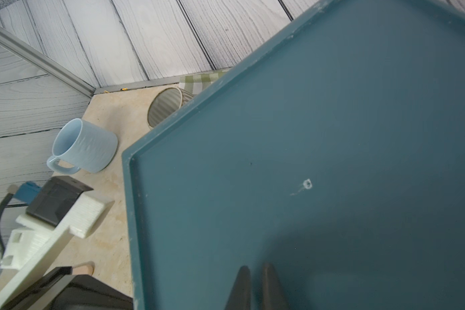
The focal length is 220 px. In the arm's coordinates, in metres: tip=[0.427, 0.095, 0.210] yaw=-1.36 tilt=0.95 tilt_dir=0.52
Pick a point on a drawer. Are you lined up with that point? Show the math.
Drawer: at (358, 155)
Spot straight below the gripper: (272, 266)
Gap right in the image ~ 0.040 m
Gap up in the image ~ 0.044 m
Image right, in the arm's axes = (cos(yaw), sin(yaw)) = (cos(-1.36), sin(-1.36)) = (0.209, -0.978)
Image up, in the arm's axes = (-sin(yaw), cos(yaw)) = (0.978, 0.209)
Move = gap right * image right + gap up * image up = 0.040 * (0.209, -0.978) + 0.044 * (0.978, 0.209) = (0.051, -0.030) m
Target = tip + move = (0.427, 0.095) + (0.051, -0.030) = (0.478, 0.065) m
Length of the move = sqrt(0.051**2 + (-0.030)**2) = 0.059 m
Lined up (within 0.02 m)? 0.059 >= 0.02, so no
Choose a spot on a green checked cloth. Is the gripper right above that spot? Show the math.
Green checked cloth: at (199, 81)
Spot straight below the gripper: (272, 266)
Gap right in the image ~ -0.229 m
Gap up in the image ~ 0.288 m
Image right, in the arm's axes = (cos(yaw), sin(yaw)) = (cos(-1.36), sin(-1.36)) = (0.209, -0.978)
Image up, in the arm's axes = (-sin(yaw), cos(yaw)) = (0.978, 0.209)
Move = gap right * image right + gap up * image up = -0.229 * (0.209, -0.978) + 0.288 * (0.978, 0.209) = (0.234, 0.284) m
Target = tip + move = (0.427, 0.095) + (0.234, 0.284) = (0.661, 0.379) m
Length of the move = sqrt(0.234**2 + 0.284**2) = 0.368 m
Lined up (within 0.02 m)? 0.368 >= 0.02, so no
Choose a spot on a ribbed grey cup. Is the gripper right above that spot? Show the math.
Ribbed grey cup: at (166, 107)
Spot straight below the gripper: (272, 266)
Gap right in the image ~ -0.265 m
Gap up in the image ~ 0.219 m
Image right, in the arm's axes = (cos(yaw), sin(yaw)) = (cos(-1.36), sin(-1.36)) = (0.209, -0.978)
Image up, in the arm's axes = (-sin(yaw), cos(yaw)) = (0.978, 0.209)
Move = gap right * image right + gap up * image up = -0.265 * (0.209, -0.978) + 0.219 * (0.978, 0.209) = (0.159, 0.305) m
Target = tip + move = (0.427, 0.095) + (0.159, 0.305) = (0.586, 0.400) m
Length of the move = sqrt(0.159**2 + 0.305**2) = 0.344 m
Lined up (within 0.02 m)? 0.344 >= 0.02, so no
